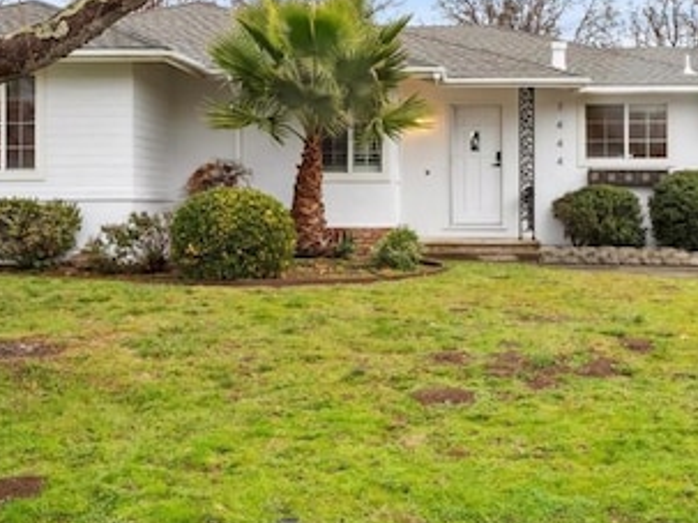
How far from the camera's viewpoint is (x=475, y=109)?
15384 mm

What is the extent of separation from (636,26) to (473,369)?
1192 inches

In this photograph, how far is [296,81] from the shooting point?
11.6 metres

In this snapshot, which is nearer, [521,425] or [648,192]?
[521,425]

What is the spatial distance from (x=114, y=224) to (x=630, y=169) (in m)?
8.76

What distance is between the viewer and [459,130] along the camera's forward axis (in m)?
15.4

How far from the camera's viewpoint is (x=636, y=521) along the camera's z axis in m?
3.92

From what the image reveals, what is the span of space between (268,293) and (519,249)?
5821mm

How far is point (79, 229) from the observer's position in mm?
12619

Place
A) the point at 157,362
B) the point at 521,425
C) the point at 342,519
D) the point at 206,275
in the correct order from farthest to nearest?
the point at 206,275, the point at 157,362, the point at 521,425, the point at 342,519

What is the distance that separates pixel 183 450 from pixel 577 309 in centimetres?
507

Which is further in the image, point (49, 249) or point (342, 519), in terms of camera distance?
point (49, 249)

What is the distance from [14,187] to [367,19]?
5.53 m

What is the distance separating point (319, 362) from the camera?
6779 mm

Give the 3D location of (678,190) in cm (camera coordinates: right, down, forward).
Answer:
(543, -118, 1449)

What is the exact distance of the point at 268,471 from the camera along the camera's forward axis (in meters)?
4.60

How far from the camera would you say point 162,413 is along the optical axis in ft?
18.3

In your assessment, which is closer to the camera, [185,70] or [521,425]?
[521,425]

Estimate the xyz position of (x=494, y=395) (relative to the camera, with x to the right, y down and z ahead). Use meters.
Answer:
(0.96, 0.87, 5.94)

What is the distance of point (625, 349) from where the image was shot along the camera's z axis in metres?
7.22

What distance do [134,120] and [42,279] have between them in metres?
2.89

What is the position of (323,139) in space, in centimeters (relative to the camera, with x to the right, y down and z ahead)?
(-37, -183, 1334)

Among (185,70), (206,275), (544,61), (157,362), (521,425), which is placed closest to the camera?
(521,425)
